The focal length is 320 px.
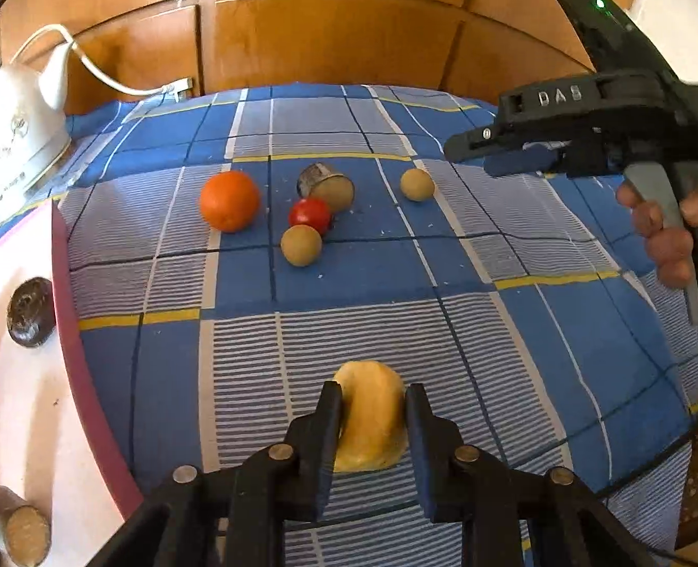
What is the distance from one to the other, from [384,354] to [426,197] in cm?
13.8

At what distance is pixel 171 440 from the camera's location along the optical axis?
11.4 centimetres

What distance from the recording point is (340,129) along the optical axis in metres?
0.31

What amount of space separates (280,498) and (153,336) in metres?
0.12

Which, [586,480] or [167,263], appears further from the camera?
[167,263]

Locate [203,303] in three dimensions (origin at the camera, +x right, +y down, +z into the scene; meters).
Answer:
(-0.081, 0.010, 0.162)

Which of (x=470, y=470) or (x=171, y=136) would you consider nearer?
(x=470, y=470)

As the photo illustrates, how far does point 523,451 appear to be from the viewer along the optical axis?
0.413 feet

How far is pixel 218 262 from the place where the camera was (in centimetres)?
18.2

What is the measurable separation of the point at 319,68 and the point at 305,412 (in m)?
0.47

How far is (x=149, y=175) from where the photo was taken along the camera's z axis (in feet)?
0.75

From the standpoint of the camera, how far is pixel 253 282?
0.578 feet

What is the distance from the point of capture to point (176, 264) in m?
0.18

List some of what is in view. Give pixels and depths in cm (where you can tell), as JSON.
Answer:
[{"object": "dark brown fruit", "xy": [30, 312]}, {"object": "white iron", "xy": [13, 139]}, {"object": "pink-rimmed white tray", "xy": [65, 279]}, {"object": "red fruit", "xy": [310, 214], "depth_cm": 19.0}, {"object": "tan round fruit", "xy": [301, 245], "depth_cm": 17.5}, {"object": "blue checked cloth", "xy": [374, 284], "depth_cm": 18.6}]

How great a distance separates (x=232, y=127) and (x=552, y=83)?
29.8cm

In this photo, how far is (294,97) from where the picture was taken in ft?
1.16

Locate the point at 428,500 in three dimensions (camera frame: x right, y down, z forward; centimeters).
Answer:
(1.9, 5.4, 6.4)

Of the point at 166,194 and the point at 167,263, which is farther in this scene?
the point at 166,194
